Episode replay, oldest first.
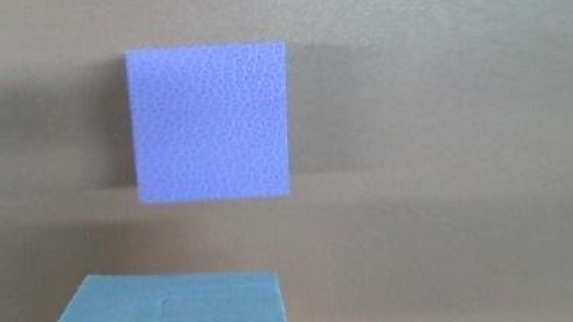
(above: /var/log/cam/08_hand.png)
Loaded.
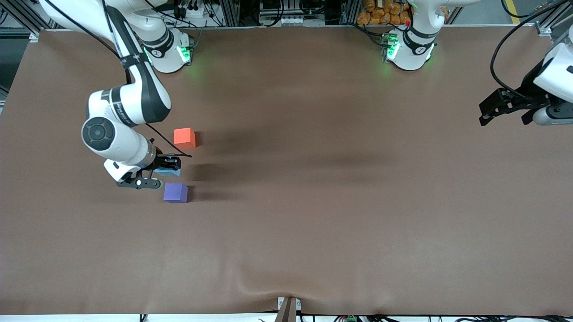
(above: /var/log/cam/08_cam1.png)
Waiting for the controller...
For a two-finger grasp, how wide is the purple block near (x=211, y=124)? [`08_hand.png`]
0.057 meters
